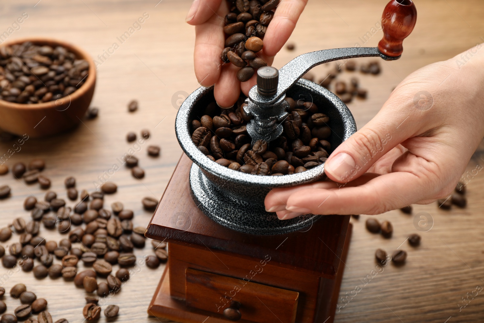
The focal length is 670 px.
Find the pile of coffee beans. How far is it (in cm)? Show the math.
Location: (263, 154)
Edges: (192, 137), (329, 143)
Span in pixels = √((329 - 192)² + (143 - 137)²) = 137 px
Physical span ≈ 8.8 cm
Depth = focal length · physical span / span in pixels = 670 · 8.8 / 137 = 43.0 cm
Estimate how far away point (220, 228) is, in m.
0.427
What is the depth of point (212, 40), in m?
0.464
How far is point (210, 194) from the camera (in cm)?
43.8
